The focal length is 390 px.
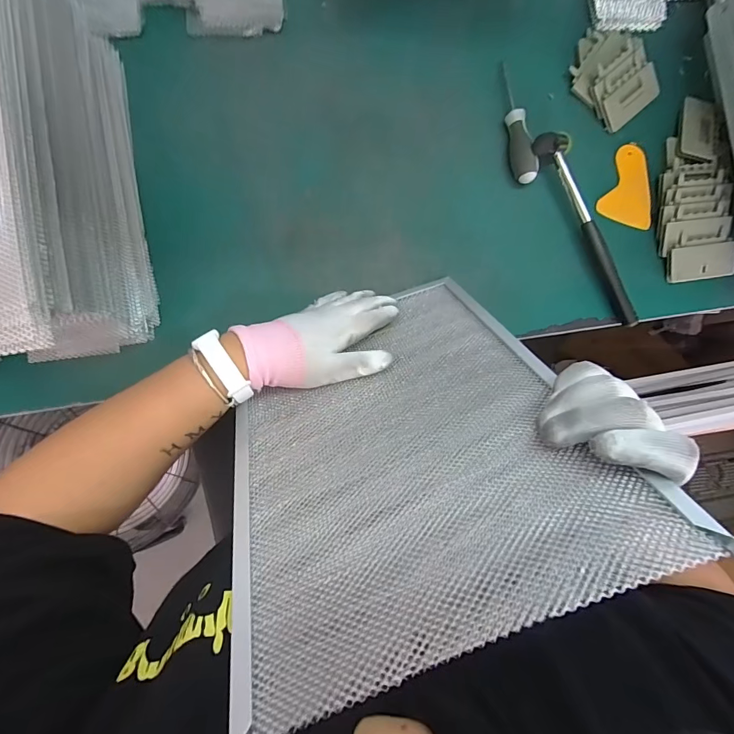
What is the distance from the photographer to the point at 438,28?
47.3cm

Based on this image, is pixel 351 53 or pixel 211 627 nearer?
pixel 211 627

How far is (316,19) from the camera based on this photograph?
1.523ft

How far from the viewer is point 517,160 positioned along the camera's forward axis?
0.458 meters

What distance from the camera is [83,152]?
1.181 feet

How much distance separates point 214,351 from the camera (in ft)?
1.039

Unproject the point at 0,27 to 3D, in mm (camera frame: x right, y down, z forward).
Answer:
(-275, -254, 289)

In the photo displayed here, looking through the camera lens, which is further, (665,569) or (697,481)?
(697,481)

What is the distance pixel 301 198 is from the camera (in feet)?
1.491

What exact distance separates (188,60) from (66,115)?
17.1 centimetres

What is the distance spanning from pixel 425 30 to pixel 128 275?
45.5 centimetres

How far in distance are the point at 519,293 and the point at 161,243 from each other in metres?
0.435

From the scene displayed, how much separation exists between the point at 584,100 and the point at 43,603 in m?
0.713

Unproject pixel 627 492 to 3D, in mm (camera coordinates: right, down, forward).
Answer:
(146, 70, 215)

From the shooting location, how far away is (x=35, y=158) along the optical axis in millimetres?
297

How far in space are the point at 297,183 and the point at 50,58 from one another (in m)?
0.232

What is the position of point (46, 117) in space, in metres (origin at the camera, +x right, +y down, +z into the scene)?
(-0.262, -0.203, 0.314)

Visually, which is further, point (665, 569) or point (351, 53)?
point (351, 53)

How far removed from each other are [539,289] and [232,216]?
15.03 inches

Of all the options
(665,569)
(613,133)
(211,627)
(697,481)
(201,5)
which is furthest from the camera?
(697,481)

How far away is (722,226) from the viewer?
1.536ft

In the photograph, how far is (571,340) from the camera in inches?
44.68

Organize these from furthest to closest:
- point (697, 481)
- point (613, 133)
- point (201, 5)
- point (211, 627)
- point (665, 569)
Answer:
1. point (697, 481)
2. point (613, 133)
3. point (201, 5)
4. point (211, 627)
5. point (665, 569)
